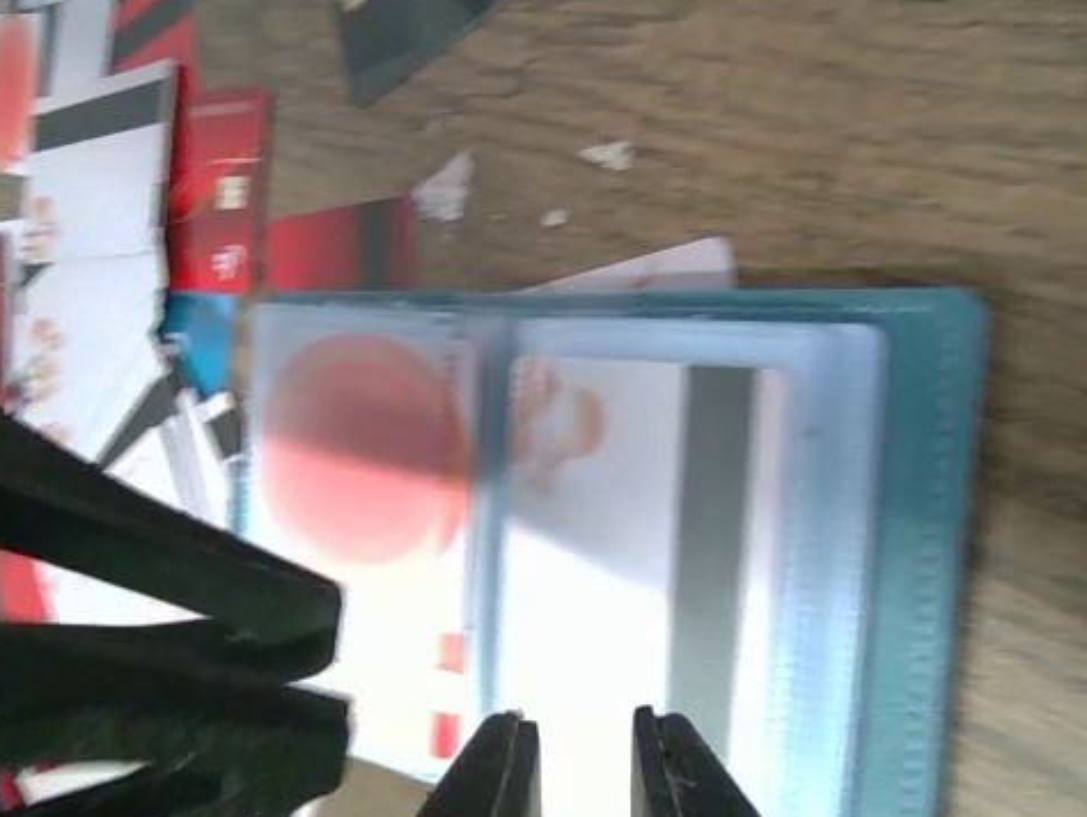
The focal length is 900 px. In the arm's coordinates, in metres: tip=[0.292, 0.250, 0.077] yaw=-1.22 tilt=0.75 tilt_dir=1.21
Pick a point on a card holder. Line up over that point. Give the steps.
Card holder: pixel (861, 379)
Going straight down, the gripper lands at: (773, 676)
Error right in the picture ≈ 0.014 m
Error up in the picture ≈ 0.044 m
Picture right, in the arm's axes = (cos(yaw), sin(yaw)) = (cos(-1.22), sin(-1.22)) = (0.344, -0.939)
Picture up, in the arm's axes = (-sin(yaw), cos(yaw)) = (0.939, 0.344)
Move = error right × picture right + error up × picture up = 0.014 × (0.344, -0.939) + 0.044 × (0.939, 0.344) = (0.046, 0.002) m
Target = tip + move = (0.292, 0.250) + (0.046, 0.002) = (0.338, 0.252) m
Length of the move = √(0.046² + 0.002²) = 0.046 m
Lined up already (within 0.02 m)? 0.046 ≥ 0.02, so no
